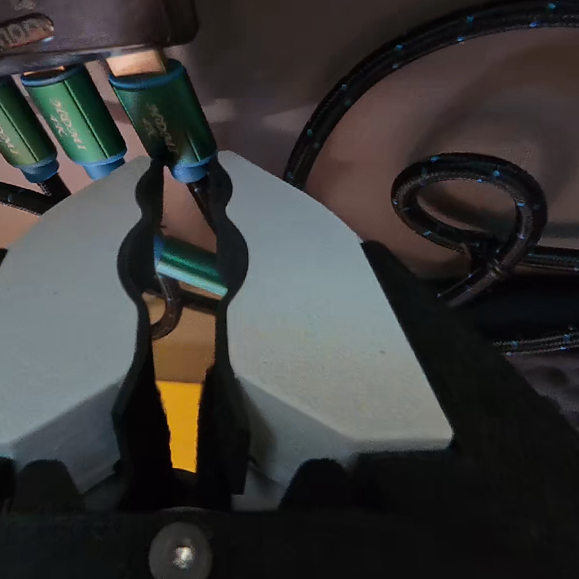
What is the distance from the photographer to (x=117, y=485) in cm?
12.9

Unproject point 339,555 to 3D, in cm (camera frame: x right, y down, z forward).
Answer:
(0.4, 2.4, 5.7)

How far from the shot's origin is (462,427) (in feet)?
0.24

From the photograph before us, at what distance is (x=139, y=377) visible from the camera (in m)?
0.07

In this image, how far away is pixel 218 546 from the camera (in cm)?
5.5

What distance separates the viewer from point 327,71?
0.424ft

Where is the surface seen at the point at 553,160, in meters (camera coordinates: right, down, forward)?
(0.066, -0.035, 0.148)

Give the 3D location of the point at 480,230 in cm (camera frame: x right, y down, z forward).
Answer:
(5.5, -2.0, 17.4)

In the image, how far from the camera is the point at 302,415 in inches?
2.80

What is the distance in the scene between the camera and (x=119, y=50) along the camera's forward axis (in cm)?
9.6

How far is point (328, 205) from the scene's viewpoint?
171 mm

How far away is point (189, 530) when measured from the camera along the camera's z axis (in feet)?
0.18
